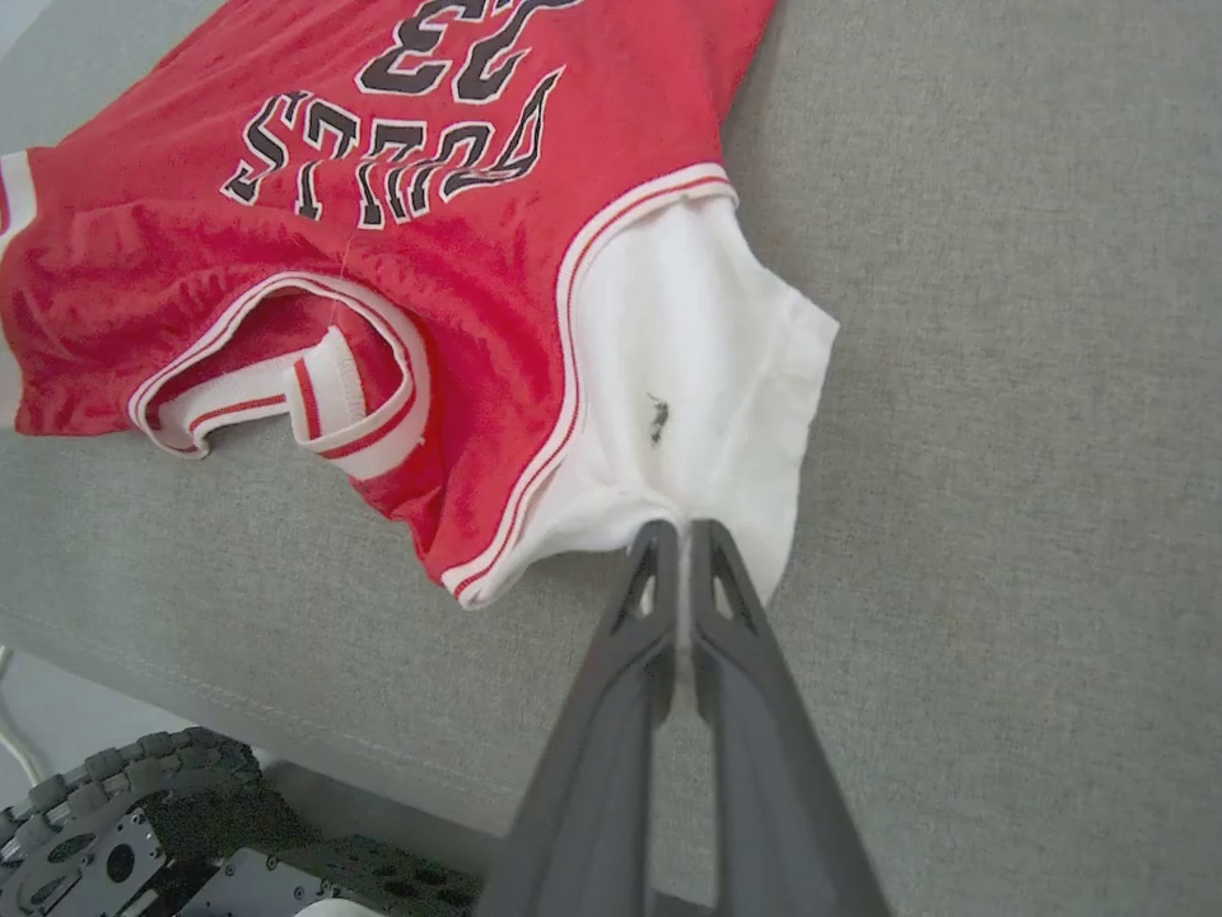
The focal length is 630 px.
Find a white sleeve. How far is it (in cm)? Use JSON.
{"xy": [703, 341], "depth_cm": 13.9}
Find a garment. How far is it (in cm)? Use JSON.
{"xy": [379, 231], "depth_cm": 22.8}
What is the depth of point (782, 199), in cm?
22.6
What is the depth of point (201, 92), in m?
0.28
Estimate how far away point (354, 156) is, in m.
0.26
